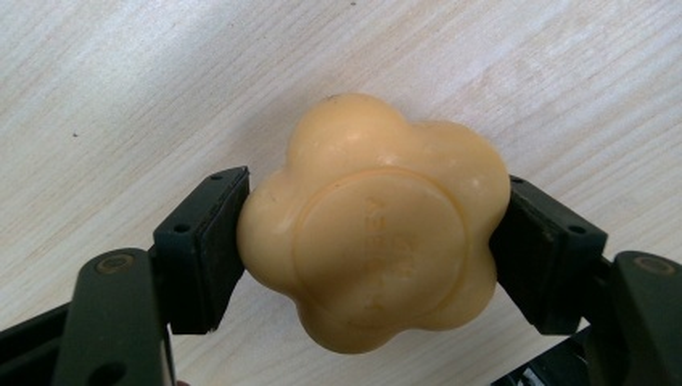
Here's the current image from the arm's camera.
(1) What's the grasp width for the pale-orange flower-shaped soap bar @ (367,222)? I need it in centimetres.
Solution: 6.1cm
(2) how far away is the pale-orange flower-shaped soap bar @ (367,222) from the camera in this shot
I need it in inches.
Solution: 2.9in
